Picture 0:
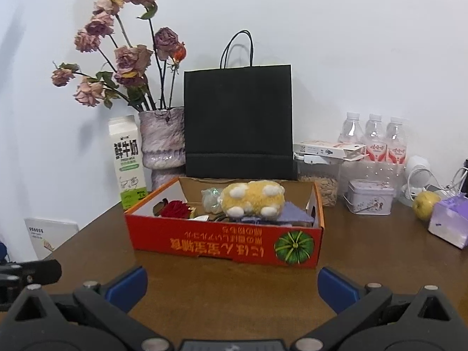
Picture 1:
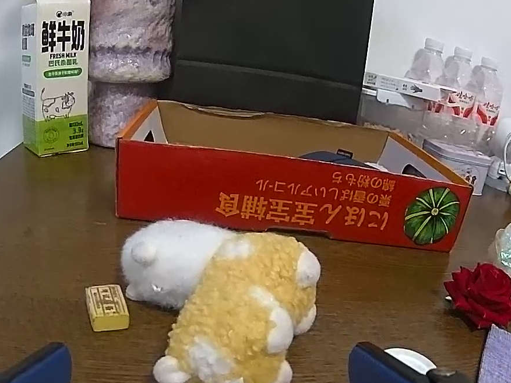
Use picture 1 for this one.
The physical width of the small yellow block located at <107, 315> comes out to 23 mm.
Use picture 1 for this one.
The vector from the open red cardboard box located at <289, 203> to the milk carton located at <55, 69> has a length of 334 mm.
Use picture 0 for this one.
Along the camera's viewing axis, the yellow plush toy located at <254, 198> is 398 mm out.
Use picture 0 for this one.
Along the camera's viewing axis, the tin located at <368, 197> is 534 mm out.
